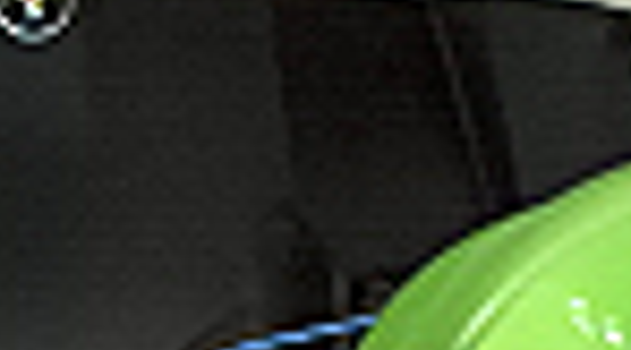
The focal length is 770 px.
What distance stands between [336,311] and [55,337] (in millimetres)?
160

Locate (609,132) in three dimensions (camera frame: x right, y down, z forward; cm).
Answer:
(23.2, -3.4, 67.7)

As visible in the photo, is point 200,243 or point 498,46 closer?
point 200,243

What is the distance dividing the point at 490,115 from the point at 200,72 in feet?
0.816

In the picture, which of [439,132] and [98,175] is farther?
[439,132]

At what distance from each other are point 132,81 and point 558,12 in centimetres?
38.2

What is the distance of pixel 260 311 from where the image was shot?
467 millimetres

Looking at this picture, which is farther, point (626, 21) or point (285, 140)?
point (626, 21)

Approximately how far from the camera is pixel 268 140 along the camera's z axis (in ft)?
1.666

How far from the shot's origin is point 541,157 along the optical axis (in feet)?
2.089

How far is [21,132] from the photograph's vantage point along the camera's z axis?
17.22 inches

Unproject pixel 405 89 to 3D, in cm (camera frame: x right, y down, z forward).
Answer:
(6.8, -6.8, 63.5)

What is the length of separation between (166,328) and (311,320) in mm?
88

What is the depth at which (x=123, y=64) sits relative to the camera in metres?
0.479

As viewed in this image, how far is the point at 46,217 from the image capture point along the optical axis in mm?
431

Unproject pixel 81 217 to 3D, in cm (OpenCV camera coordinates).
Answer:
(-13.7, 2.5, 44.0)

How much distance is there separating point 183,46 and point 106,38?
0.168 feet

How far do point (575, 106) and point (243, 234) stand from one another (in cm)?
32.6

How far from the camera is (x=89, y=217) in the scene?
1.451 ft

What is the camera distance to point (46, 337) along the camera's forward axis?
0.412 m

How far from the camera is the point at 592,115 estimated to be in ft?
2.213
